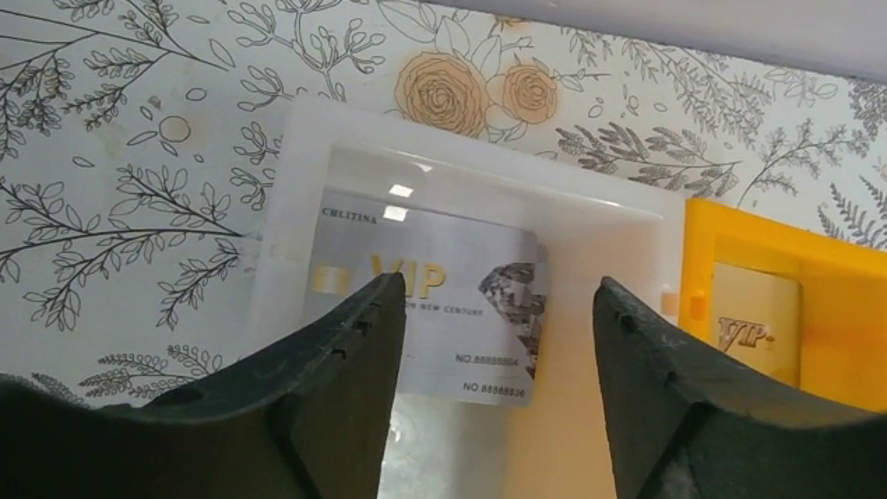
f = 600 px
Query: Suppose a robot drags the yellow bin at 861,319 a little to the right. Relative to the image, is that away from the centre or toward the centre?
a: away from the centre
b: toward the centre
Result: a: away from the centre
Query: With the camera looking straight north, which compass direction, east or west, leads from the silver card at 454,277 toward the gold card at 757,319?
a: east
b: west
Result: a: east
